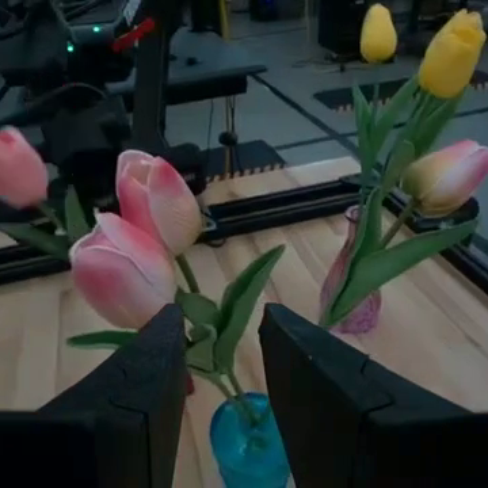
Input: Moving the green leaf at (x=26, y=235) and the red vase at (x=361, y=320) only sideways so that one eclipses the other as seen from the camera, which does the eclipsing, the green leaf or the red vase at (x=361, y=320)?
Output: The green leaf.
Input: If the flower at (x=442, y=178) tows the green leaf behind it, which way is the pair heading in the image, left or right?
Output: Right.
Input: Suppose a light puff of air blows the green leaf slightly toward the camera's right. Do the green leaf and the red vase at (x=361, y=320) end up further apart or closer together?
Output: Closer together.
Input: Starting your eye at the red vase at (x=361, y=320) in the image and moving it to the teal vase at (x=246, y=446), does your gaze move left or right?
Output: Left.
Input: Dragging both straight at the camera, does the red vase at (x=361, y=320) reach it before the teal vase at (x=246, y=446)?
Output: No.
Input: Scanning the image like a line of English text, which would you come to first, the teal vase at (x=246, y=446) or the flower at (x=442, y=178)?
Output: The teal vase.
